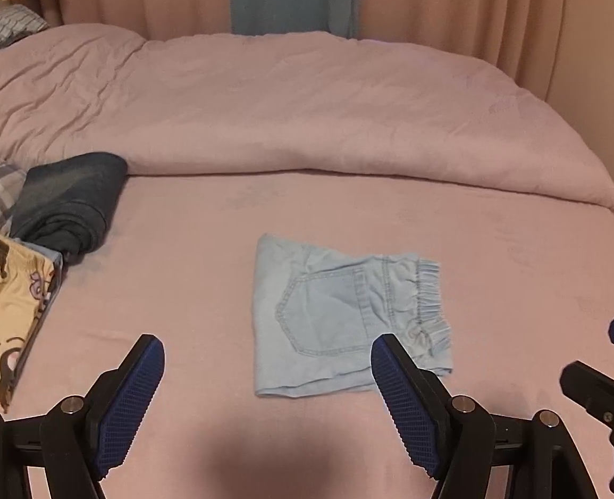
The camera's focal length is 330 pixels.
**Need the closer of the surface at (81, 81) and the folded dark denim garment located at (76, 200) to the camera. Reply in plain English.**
That would be the folded dark denim garment located at (76, 200).

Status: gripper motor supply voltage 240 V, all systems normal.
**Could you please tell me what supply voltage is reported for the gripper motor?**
240 V

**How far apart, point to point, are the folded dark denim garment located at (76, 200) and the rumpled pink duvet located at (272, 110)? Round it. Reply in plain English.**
About 0.39 m.

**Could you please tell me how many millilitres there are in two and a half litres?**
There are 2,500 millilitres in two and a half litres.

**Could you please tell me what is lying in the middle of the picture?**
It is a folded light blue denim garment with a pocket and an elastic waistband.

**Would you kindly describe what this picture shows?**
A robot gripper is held over a pink bed with folded clothes on it, a bunched-up pink cover across the back and curtains behind.

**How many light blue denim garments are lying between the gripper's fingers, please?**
Just one

